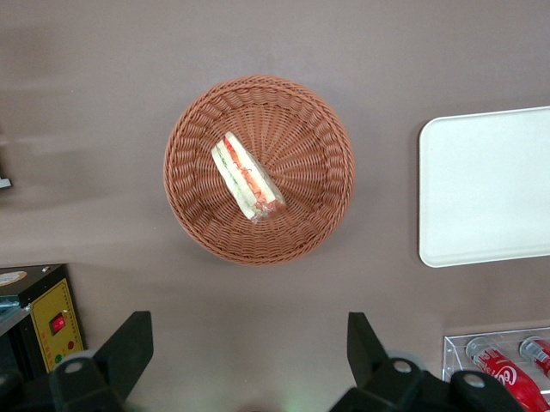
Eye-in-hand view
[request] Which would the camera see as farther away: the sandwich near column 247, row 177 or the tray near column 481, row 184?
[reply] tray
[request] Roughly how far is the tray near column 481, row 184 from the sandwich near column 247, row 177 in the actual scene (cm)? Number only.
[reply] 41.1
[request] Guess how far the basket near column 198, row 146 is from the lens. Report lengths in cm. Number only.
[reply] 53.9
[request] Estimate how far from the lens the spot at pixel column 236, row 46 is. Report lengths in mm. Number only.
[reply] 516
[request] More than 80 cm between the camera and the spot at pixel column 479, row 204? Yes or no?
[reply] no
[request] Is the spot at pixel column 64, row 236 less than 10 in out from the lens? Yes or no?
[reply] no
